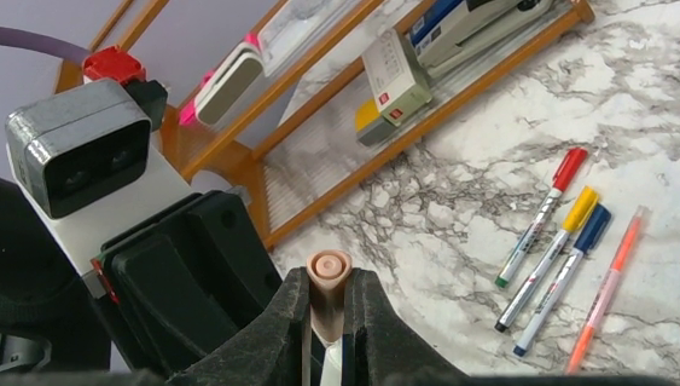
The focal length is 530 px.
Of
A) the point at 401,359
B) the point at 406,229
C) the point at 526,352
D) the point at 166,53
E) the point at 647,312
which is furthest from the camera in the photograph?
the point at 166,53

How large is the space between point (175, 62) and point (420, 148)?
1.295ft

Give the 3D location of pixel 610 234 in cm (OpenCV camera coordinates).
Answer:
(22.1, 3.3, 41.6)

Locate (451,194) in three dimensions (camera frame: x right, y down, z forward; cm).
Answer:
(11.7, 0.2, 54.7)

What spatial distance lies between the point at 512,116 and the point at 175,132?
1.418 feet

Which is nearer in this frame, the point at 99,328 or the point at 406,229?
the point at 99,328

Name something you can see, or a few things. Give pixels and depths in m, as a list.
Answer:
- red cap (568, 168): 0.455 m
- pale pink pen cap (331, 274): 0.133 m
- dark blue cap (593, 226): 0.419 m
- salmon-orange pen (604, 288): 0.397 m

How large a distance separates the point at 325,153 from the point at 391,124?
0.135 metres

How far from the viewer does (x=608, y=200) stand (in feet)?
1.404

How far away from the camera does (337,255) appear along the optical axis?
0.138 meters

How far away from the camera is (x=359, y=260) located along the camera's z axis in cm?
60.5

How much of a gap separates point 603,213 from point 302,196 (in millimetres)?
407

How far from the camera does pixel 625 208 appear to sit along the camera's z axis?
0.416 metres

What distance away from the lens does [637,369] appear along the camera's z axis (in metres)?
0.365

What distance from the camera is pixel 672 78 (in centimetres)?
43.0

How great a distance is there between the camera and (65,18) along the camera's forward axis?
681 mm

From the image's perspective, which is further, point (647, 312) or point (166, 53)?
point (166, 53)

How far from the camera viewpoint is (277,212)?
2.466 feet
